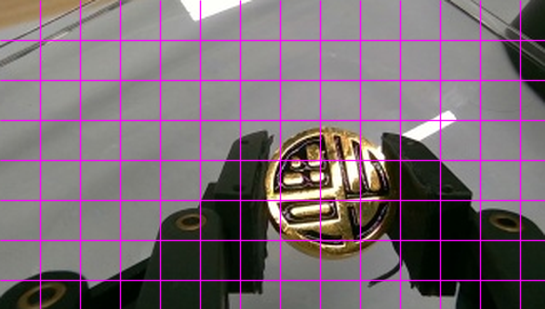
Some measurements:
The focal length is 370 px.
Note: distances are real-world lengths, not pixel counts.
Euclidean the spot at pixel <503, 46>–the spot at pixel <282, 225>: 20.4 centimetres
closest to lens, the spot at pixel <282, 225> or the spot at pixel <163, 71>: The spot at pixel <282, 225>
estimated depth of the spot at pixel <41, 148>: 16.9 centimetres
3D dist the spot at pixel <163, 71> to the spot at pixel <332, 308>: 13.8 centimetres
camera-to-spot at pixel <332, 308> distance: 14.3 centimetres
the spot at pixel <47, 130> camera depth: 17.3 centimetres
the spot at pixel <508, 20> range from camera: 22.0 centimetres
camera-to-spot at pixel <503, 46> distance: 21.0 centimetres
